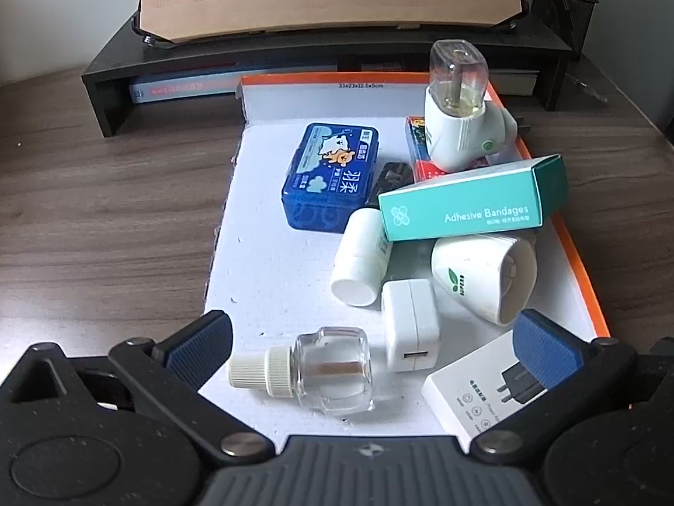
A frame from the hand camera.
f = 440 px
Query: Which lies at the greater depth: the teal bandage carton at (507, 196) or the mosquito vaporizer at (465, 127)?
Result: The mosquito vaporizer, it's more distant.
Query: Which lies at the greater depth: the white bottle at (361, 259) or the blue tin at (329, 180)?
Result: The blue tin, it's more distant.
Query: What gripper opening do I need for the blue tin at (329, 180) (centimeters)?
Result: Looks like 6.0 cm.
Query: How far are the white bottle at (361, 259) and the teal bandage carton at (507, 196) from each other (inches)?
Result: Around 3.7 in, point to point.
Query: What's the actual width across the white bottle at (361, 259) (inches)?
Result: Just about 1.3 in.
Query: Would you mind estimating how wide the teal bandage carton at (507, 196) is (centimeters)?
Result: 3.5 cm
